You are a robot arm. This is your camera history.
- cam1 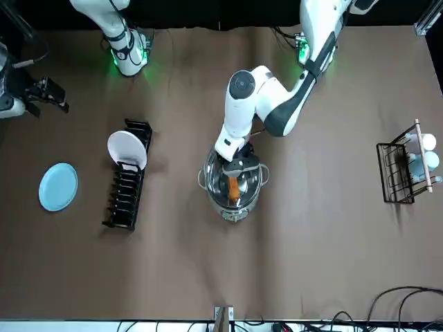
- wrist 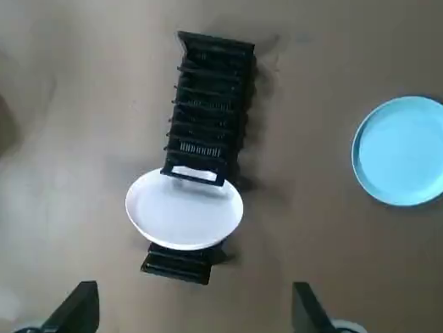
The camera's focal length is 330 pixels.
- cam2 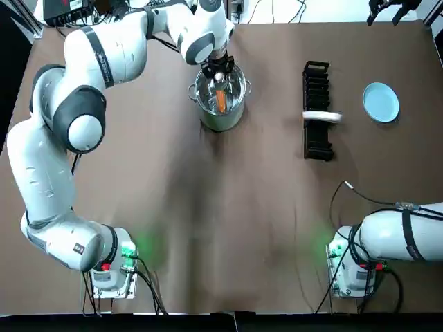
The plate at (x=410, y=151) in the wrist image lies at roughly 57.4 centimetres from the camera.
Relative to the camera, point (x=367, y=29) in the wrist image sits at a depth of 55.3 centimetres.
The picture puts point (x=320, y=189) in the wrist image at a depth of 59.8 centimetres.
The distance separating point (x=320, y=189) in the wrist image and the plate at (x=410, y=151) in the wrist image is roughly 16.6 centimetres.
